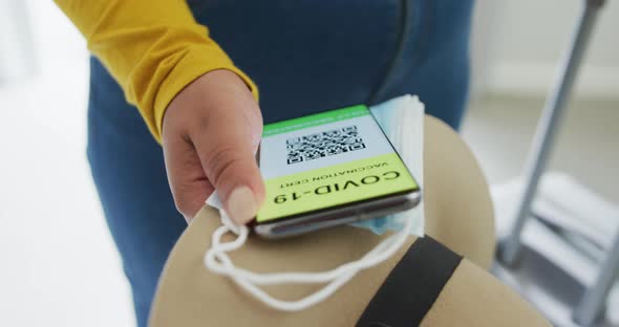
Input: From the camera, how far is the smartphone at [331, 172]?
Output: 445 millimetres
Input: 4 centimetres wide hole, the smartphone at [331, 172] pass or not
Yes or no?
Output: No
